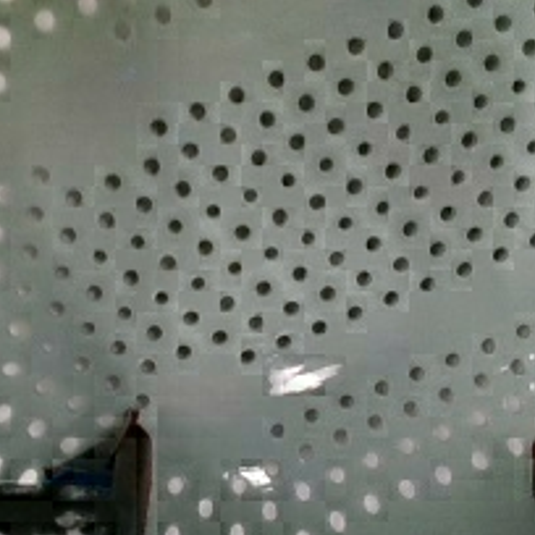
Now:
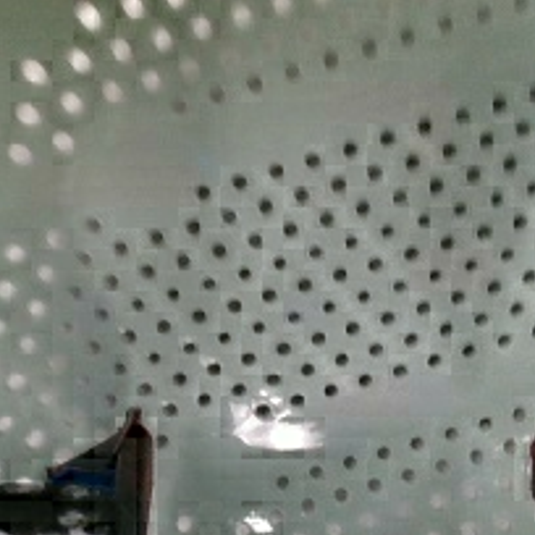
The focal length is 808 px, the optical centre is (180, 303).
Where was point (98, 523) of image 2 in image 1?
on the gripper
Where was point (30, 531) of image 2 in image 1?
on the gripper
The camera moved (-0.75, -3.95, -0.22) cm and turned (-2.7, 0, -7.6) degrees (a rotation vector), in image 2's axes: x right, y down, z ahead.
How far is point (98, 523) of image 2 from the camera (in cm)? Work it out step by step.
Match in image 1: it moves with the camera, so can't triangulate
Estimated depth: about 11.4 cm
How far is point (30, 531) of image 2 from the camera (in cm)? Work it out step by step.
Match in image 1: it moves with the camera, so can't triangulate
Estimated depth: about 11.0 cm
